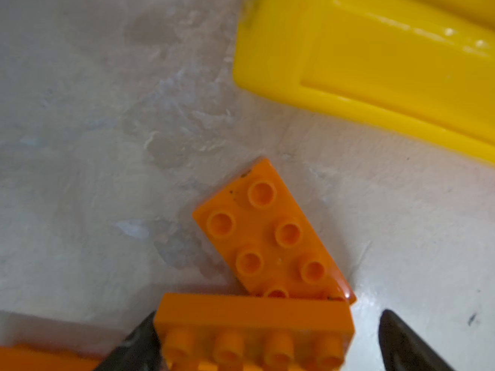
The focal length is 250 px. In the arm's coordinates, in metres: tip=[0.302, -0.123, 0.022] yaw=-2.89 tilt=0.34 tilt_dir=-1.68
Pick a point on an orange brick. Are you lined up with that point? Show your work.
Orange brick: pixel (254, 322)
Spot straight below the gripper: (269, 322)
Error right in the image ≈ -0.007 m
Error up in the image ≈ 0.009 m
Image right, in the arm's axes = (cos(yaw), sin(yaw)) = (cos(-2.89), sin(-2.89)) = (-0.969, -0.249)
Image up, in the arm's axes = (-sin(yaw), cos(yaw)) = (0.249, -0.969)
Move = error right × image right + error up × image up = -0.007 × (-0.969, -0.249) + 0.009 × (0.249, -0.969) = (0.009, -0.007) m
Target = tip + move = (0.302, -0.123) + (0.009, -0.007) = (0.311, -0.130) m
Distance to move = √(0.009² + (-0.007)²) = 0.011 m
Lined up (within 0.02 m)? 0.011 < 0.02, so yes
